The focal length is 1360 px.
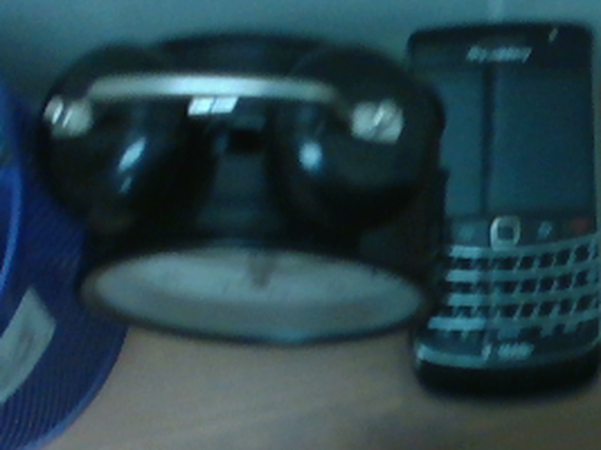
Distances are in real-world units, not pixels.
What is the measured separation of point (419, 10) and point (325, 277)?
0.11 metres

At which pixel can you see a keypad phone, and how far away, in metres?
(509,194), 0.396 metres

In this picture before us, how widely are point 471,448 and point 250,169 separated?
0.13 metres

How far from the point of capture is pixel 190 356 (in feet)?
1.35

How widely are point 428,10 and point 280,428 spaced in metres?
0.14

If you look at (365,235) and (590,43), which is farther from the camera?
(590,43)

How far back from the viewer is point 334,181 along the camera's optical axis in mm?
304

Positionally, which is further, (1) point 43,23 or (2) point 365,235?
(1) point 43,23

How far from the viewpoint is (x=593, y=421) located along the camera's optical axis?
39.3cm

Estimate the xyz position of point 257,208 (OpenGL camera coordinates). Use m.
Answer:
(-0.010, 0.004, -0.315)

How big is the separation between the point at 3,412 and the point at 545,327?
0.15m

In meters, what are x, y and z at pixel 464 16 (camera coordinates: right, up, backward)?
(0.052, 0.066, -0.436)

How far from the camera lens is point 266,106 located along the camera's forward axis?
296 mm

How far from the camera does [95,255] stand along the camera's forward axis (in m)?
0.33

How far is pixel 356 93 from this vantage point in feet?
1.01

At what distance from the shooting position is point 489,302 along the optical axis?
1.282 feet

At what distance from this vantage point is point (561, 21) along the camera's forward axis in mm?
407
